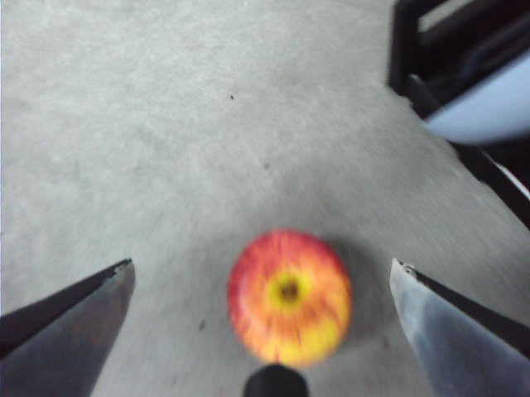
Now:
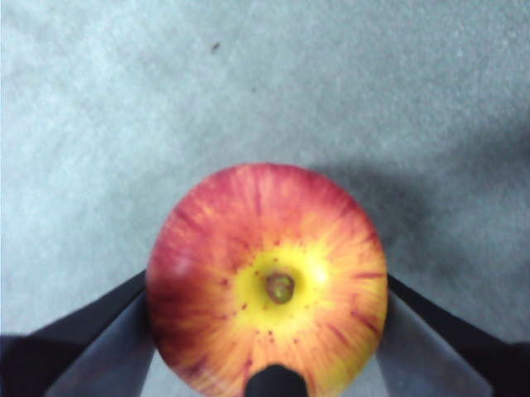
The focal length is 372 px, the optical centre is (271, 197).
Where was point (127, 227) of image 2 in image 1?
[200, 269]
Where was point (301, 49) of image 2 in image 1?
[318, 172]
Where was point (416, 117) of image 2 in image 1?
[382, 218]
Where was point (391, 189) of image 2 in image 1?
[366, 258]
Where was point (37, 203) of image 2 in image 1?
[141, 250]
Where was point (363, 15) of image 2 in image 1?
[354, 158]
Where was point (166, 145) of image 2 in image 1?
[230, 220]
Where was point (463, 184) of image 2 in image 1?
[407, 258]
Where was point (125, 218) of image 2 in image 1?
[199, 264]
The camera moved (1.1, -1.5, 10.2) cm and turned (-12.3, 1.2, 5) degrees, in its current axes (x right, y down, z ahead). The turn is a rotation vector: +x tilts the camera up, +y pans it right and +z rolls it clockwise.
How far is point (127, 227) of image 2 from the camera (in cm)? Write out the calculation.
Same point in image 1: (200, 269)
Lens distortion: small
With the camera's turn undone = (200, 269) rotated by (12.3, -1.2, -5) degrees = (196, 195)
Disparity in x = 196 - 127 = 69 px
Pixels from centre = 196 - 271 = -75 px
Depth = (focal length * move right - pixels from centre * move ahead) / disparity = (372 * 1.1 - (-75) * 10.2) / 69 = (409.2 - (-765)) / 69 = 1174.2 / 69 = 17.0 cm
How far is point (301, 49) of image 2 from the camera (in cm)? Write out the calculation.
Same point in image 1: (318, 172)
Lens distortion: small
With the camera's turn undone = (318, 172) rotated by (12.3, -1.2, -5) degrees = (306, 86)
Disparity in y = 86 - 49 = 37 px
Pixels from centre = 86 - 197 = -111 px
Depth = (focal length * move down - pixels from centre * move ahead) / disparity = (372 * (-1.5) - (-111) * 10.2) / 37 = (-558 - (-1132.2)) / 37 = 574.2 / 37 = 15.5 cm
